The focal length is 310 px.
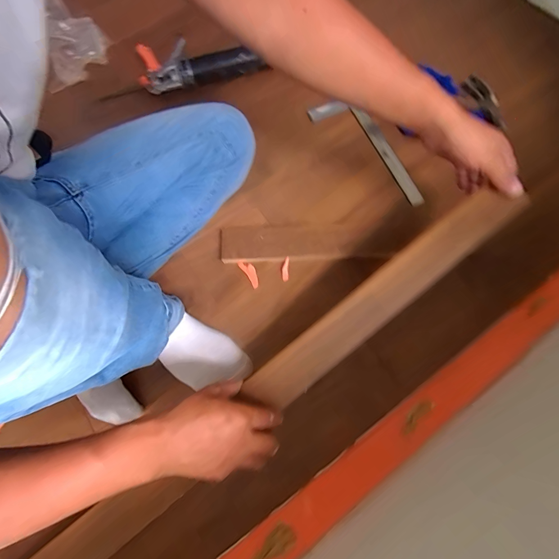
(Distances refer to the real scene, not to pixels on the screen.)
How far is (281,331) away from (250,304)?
8.0cm

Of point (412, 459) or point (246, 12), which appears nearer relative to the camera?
point (246, 12)

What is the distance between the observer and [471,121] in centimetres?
36.4

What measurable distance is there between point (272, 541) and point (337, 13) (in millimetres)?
686

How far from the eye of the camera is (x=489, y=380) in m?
0.579

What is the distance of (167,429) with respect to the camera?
0.318m

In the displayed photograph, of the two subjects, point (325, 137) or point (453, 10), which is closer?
point (325, 137)

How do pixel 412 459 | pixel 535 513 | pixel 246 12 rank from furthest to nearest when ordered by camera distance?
pixel 412 459, pixel 535 513, pixel 246 12

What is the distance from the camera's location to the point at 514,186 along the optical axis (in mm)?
396

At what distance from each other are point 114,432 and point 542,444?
668mm

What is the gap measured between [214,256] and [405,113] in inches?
15.65

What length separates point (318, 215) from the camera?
0.625 m

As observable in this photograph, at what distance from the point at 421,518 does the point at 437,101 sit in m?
0.762

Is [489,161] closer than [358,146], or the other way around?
[489,161]

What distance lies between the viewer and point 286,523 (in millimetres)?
469

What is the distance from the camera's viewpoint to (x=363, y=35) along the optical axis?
0.336m

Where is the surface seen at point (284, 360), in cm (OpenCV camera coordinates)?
(0.8, 11.9, 45.2)

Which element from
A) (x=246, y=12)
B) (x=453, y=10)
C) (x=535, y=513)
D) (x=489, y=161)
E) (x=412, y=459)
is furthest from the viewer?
(x=453, y=10)

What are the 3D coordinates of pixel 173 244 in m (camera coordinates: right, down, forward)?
(-0.188, -0.062, 0.544)

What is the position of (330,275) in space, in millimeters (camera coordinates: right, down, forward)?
(94, -8, 572)

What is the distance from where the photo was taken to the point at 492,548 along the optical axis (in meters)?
0.567

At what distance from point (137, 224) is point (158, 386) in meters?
0.279

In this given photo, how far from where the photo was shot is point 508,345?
552 millimetres
